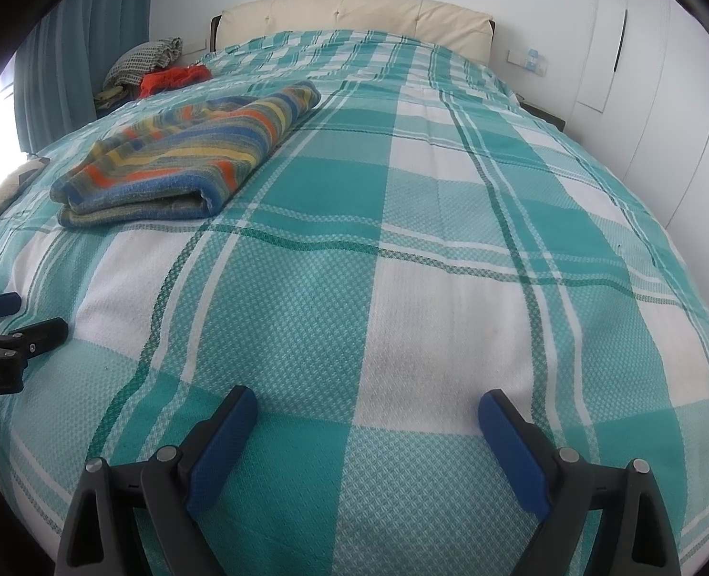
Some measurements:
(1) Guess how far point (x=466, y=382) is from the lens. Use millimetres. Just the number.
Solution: 96
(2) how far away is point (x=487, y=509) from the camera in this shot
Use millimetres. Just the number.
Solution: 66
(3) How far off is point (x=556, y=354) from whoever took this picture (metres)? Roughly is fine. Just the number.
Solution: 0.10
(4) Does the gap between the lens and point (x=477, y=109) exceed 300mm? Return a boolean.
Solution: True
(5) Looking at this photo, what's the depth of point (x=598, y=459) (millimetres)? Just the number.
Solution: 68
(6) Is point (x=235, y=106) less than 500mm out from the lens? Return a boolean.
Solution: True
